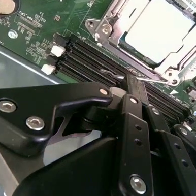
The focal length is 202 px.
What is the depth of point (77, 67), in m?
0.187
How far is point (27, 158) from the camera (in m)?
0.070
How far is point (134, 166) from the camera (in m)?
0.069
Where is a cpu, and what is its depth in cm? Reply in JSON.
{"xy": [159, 29], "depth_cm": 15.9}
